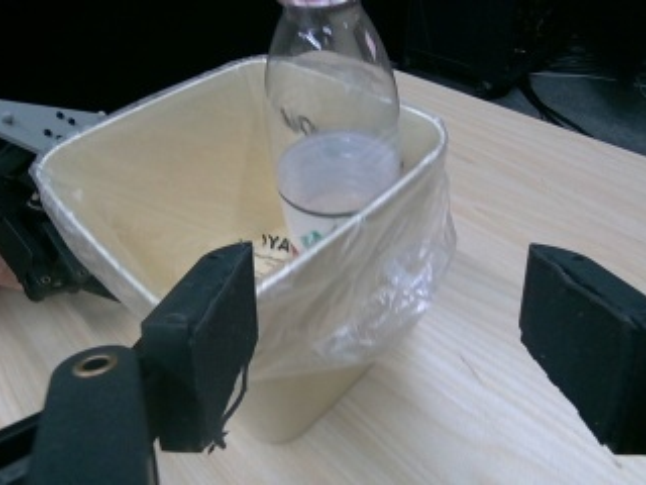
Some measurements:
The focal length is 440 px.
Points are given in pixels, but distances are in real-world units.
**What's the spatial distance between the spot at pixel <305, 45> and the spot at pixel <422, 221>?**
roughly 9.3cm

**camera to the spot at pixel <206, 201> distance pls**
roughly 31.1cm

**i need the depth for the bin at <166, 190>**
roughly 28.5cm

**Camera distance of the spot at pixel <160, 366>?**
roughly 6.9cm

